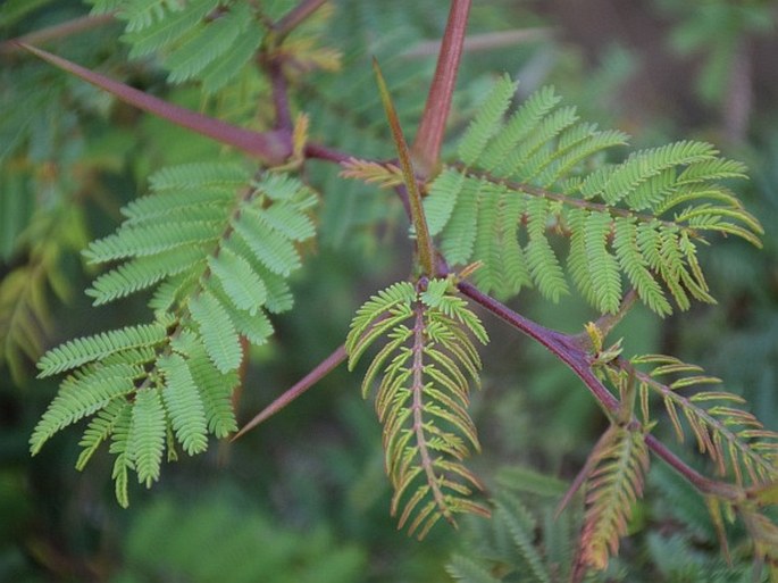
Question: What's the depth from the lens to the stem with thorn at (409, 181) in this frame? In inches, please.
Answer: Maybe 6.7 inches.

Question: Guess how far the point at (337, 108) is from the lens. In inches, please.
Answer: About 9.6 inches.

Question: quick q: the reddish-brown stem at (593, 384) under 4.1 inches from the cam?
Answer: nope

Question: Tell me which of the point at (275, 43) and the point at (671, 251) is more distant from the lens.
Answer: The point at (275, 43) is further away.

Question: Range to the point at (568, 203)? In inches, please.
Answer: It's 7.5 inches away.

